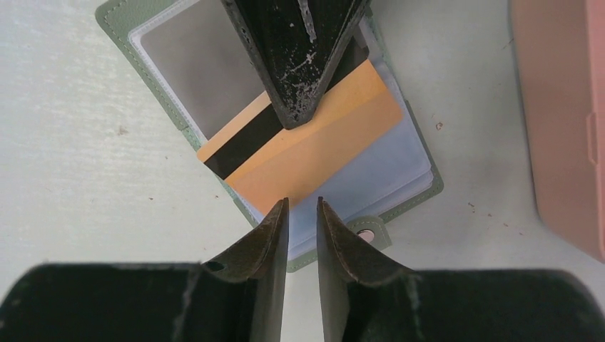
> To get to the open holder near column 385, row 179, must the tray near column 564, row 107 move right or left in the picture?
Left.
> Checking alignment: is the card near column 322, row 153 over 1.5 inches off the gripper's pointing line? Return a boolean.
False
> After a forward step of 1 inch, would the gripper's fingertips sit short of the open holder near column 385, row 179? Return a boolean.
False
